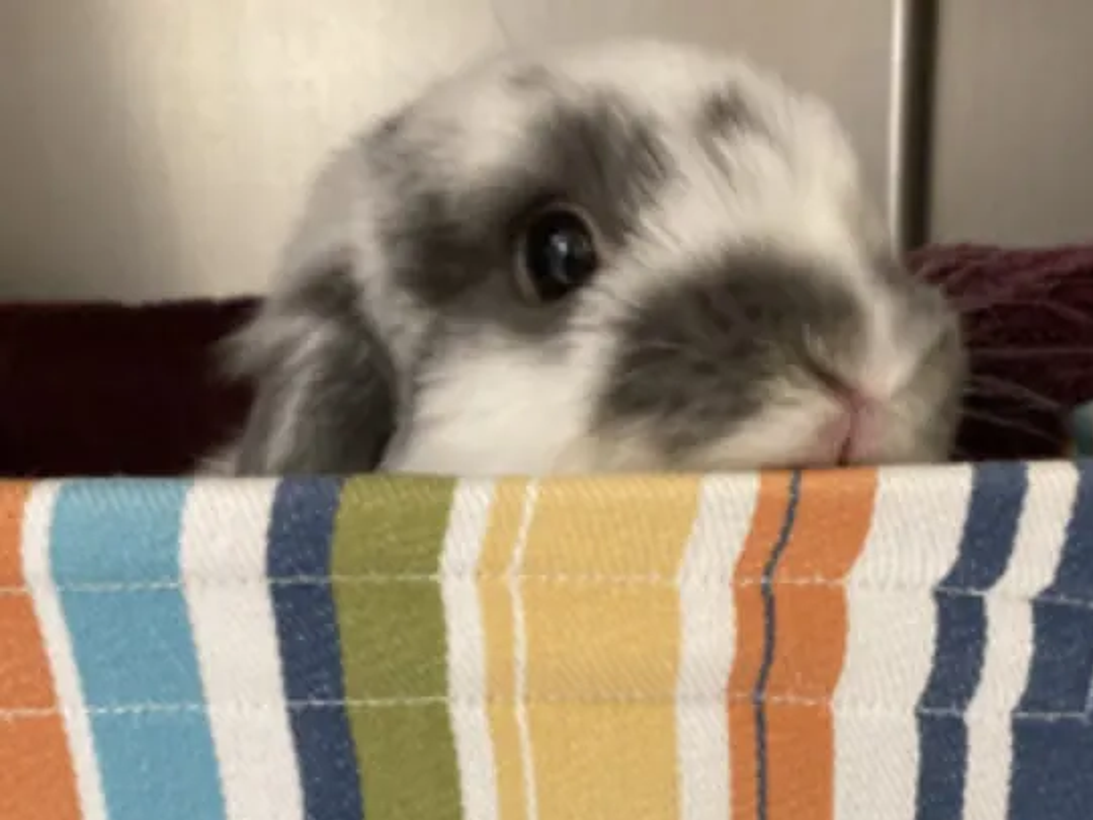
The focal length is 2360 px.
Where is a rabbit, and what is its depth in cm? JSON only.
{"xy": [596, 284], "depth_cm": 39.0}
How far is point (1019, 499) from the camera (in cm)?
29.8
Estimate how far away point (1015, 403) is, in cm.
43.5
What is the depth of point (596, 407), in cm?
37.4
